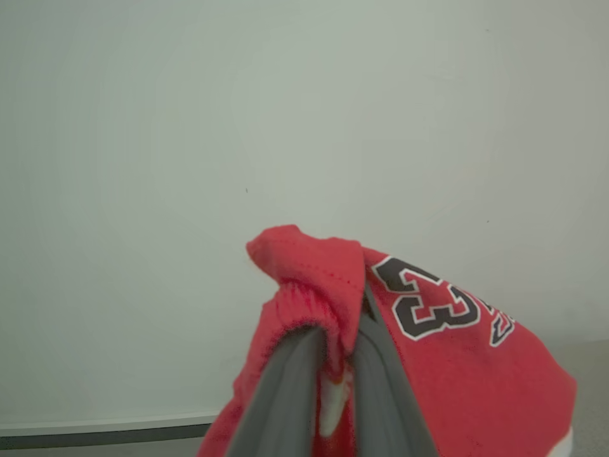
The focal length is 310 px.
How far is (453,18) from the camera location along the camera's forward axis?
0.575m

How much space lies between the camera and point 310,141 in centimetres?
61.2

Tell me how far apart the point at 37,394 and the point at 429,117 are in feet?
3.331

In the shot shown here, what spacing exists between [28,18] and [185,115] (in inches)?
11.38

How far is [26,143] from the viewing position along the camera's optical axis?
23.24 inches

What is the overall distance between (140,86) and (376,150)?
0.438 m

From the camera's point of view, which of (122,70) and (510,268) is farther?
(510,268)

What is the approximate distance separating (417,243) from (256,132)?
1.313ft

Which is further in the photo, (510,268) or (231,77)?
(510,268)

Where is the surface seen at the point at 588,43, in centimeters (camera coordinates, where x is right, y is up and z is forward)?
(58.9, 39.2, 58.3)

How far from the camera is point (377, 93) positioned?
0.599 metres

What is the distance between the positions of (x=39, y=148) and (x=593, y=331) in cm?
134.6

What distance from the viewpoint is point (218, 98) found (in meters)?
0.592

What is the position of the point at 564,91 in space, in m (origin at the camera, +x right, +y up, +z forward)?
(0.547, 0.295, 0.602)

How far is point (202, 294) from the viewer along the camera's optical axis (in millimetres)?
659

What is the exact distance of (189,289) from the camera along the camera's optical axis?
2.149 ft

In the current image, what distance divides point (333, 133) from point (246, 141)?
0.166 meters

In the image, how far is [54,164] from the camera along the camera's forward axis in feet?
1.965

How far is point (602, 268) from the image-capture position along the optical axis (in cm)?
69.8

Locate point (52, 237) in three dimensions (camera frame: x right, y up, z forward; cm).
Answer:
(-47.3, -1.7, 62.2)
